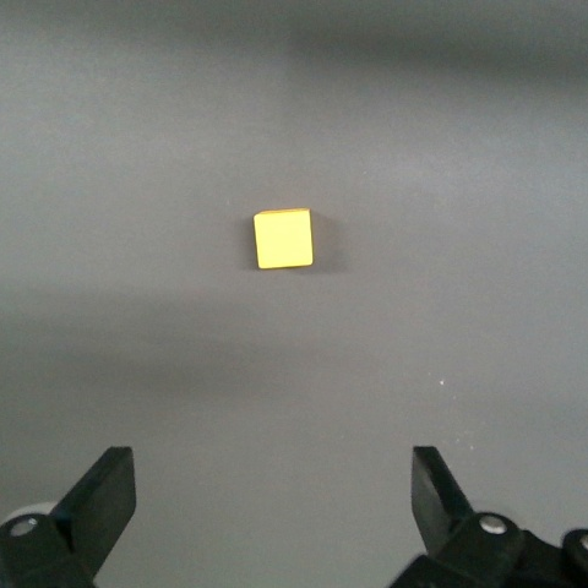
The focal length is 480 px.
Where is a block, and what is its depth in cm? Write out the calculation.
Position in the image: (284, 239)
Edge pixels: (281, 209), (285, 266)
Apparent size = √((285 - 281)² + (266 - 209)²) = 57 px
Real size ≈ 5.1 cm
Distance = focal length × real size / apparent size = 480 × 5.1 / 57 = 42.9 cm
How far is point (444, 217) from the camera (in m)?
0.477
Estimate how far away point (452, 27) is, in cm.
44.0
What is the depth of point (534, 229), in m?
0.476
